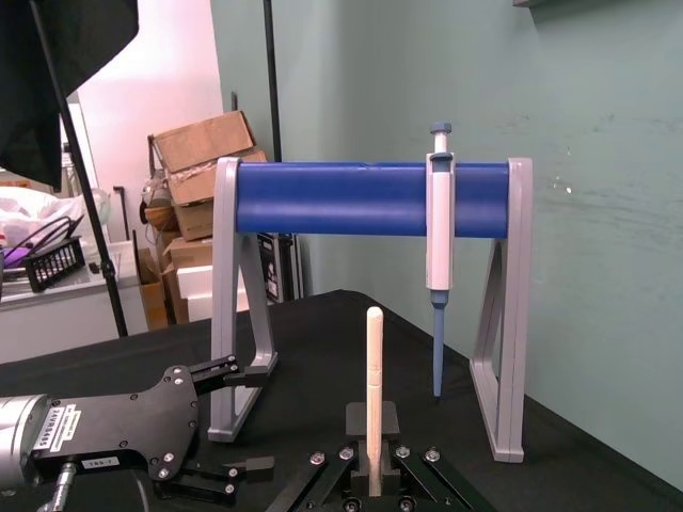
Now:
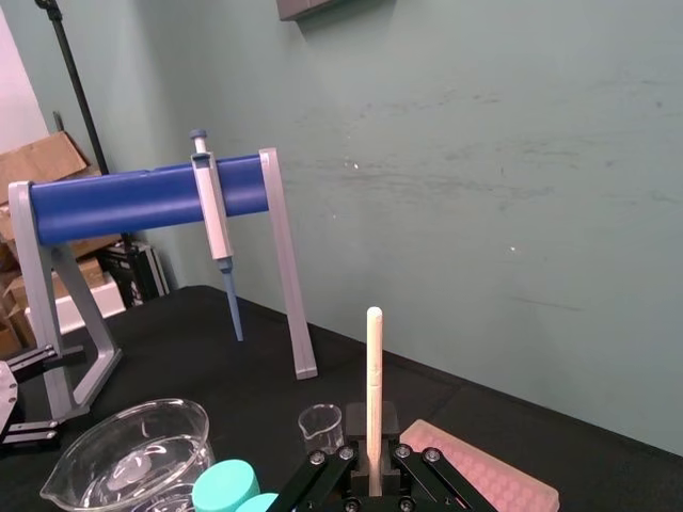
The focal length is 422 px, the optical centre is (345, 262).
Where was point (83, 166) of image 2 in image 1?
[250, 146]
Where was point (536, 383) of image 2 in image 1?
out of view
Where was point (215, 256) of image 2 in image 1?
[432, 285]
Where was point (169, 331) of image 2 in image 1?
[325, 341]
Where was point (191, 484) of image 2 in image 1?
out of view
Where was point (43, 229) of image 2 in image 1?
[241, 214]
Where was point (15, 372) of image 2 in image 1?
[196, 383]
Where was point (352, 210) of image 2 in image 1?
[549, 241]
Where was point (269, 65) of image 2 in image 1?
[478, 59]
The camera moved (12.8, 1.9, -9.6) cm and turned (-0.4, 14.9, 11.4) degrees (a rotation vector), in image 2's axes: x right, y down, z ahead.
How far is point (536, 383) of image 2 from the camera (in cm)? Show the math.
Same point in image 1: out of view, so can't triangulate
Depth by eye ≈ 73.7 cm
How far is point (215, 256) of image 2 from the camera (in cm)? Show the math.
Same point in image 1: (432, 285)
Lens distortion: small
Corrected for the turn = (432, 285) rotated by (0.4, -14.9, -11.4) degrees = (324, 275)
Disparity in x = 324 − 215 = 109 px
Pixels from centre = 324 − 345 = -21 px
Depth = (focal length × move right − pixels from centre × move ahead) / disparity = (422 × 12.8 − (-21) × (-9.6)) / 109 = (5401.6 − 201.6) / 109 = 5200 / 109 = 47.7 cm
